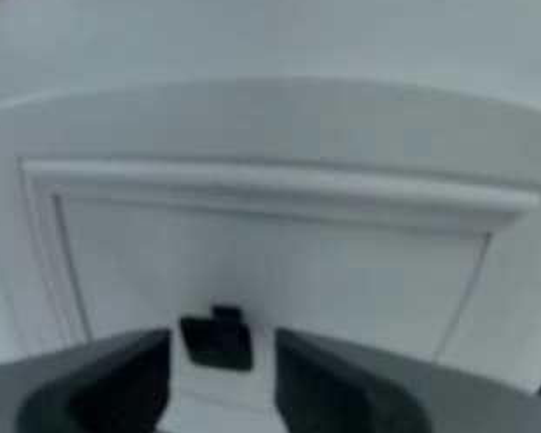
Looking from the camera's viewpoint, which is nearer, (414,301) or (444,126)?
(444,126)

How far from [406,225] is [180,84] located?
0.312 feet

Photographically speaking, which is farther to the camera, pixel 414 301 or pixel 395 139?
pixel 414 301

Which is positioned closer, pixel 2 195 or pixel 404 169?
pixel 404 169

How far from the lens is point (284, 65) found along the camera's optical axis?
3.32 inches

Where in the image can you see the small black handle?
[214, 336]

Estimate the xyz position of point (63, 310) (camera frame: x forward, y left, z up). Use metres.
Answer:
(0.122, 0.122, -0.059)

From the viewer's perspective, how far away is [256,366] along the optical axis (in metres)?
0.122

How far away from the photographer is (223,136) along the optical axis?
8.7 centimetres

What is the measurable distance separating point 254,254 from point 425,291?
0.234ft

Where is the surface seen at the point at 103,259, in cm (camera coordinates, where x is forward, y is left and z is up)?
(11.0, 8.1, -2.2)

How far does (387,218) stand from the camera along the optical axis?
0.303ft

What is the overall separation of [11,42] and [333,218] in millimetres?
190

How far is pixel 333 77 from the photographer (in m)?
0.083

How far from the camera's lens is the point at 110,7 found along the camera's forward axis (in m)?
0.080

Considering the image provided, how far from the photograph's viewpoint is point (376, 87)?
82mm

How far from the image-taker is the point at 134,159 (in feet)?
0.299

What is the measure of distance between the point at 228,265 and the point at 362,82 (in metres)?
0.084
